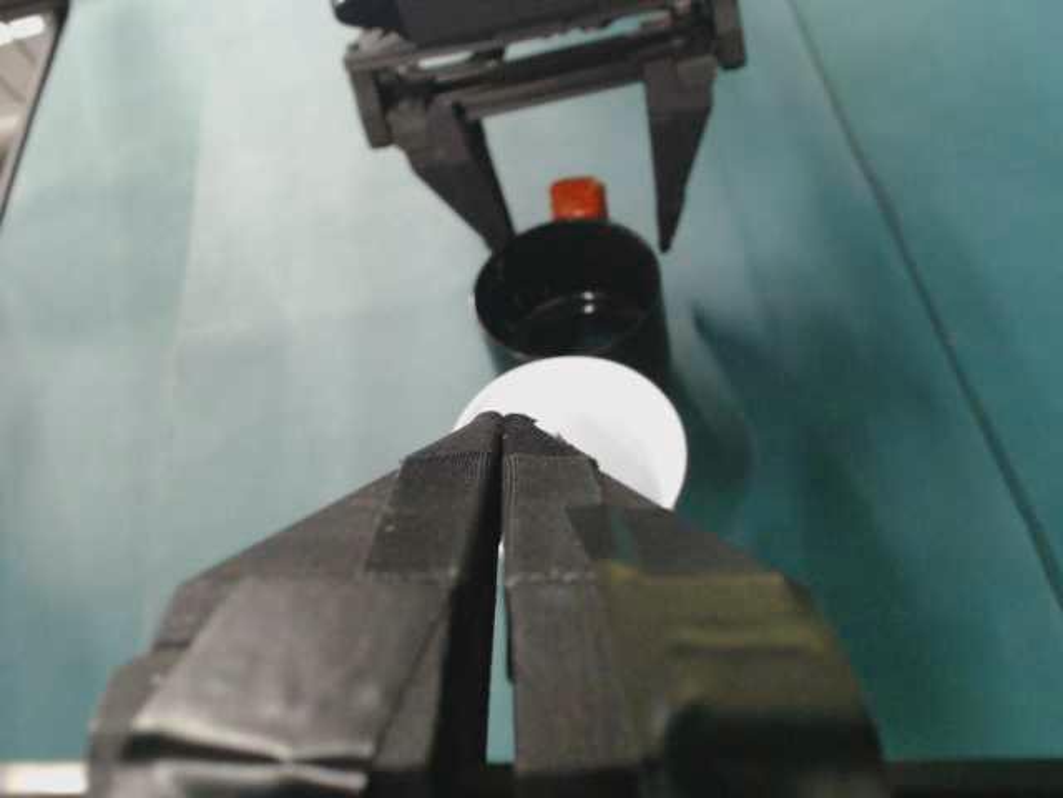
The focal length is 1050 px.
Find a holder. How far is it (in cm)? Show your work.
Pixel: (565, 300)
Edge pixels: (479, 275), (662, 305)
Span in the image = √((662 − 479)² + (305 − 275)²) = 185 px
Actual span ≈ 7.1 cm
Distance from the camera = focal length × actual span ÷ span in the image = 1050 × 7.1 ÷ 185 = 40.3 cm
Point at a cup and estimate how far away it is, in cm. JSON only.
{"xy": [607, 424], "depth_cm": 36.9}
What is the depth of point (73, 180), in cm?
59.8
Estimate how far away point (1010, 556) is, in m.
0.360
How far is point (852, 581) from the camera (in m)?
0.365
